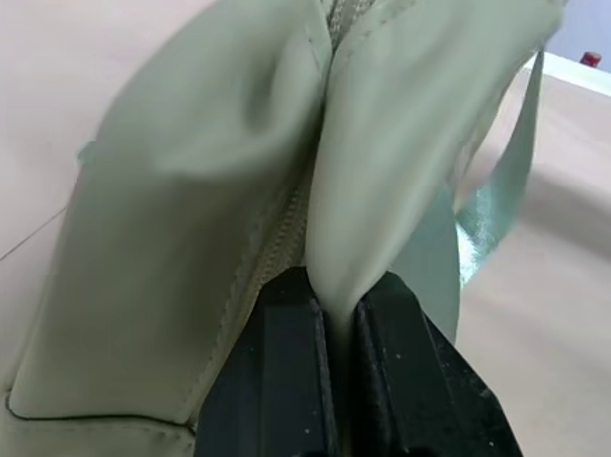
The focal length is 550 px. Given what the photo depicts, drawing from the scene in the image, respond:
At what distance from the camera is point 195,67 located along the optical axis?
0.316 feet

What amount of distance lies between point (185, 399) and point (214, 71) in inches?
2.44

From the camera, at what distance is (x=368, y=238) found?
0.079 m

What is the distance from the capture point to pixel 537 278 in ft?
1.088

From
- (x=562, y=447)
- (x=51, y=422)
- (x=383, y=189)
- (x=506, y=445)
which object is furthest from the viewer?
(x=562, y=447)

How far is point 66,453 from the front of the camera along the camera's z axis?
0.113 m

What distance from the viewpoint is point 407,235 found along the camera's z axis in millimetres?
84

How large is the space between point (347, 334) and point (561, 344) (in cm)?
25.4

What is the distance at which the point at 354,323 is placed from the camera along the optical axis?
7.6cm

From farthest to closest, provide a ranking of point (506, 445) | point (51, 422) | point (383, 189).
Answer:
point (51, 422) > point (383, 189) > point (506, 445)

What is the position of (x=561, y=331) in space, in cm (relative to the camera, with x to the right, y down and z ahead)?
(13.7, 5.6, 29.9)

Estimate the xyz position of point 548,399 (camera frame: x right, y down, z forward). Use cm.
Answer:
(11.4, 8.0, 25.9)

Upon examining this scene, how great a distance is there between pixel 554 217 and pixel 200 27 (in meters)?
0.350

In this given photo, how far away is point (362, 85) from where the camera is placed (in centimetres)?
9.0

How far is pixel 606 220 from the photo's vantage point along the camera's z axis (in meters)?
0.410

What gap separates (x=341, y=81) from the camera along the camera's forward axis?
9.1cm

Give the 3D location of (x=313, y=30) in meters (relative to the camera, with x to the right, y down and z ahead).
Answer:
(0.001, -0.034, 0.097)

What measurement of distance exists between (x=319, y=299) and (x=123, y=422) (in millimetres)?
57

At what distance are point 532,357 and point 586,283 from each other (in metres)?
0.091

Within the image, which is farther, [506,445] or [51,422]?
[51,422]

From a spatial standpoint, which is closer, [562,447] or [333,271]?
[333,271]
